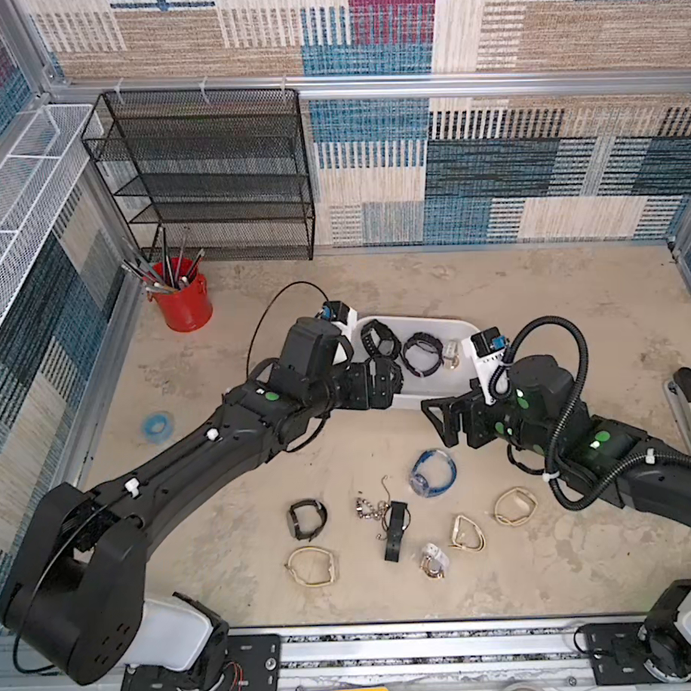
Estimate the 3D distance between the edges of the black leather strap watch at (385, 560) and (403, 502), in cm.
8.8
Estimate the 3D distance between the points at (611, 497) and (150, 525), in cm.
44.6
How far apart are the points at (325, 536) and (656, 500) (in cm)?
49.4
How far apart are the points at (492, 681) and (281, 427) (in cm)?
45.6
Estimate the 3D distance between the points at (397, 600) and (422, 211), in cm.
73.5
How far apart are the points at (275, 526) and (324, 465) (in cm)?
11.9
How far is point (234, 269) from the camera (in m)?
1.21
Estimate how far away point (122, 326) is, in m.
1.14
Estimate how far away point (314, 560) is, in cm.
83.9
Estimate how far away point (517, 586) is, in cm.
81.5
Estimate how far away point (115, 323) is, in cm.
118.4
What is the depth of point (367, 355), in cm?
99.8
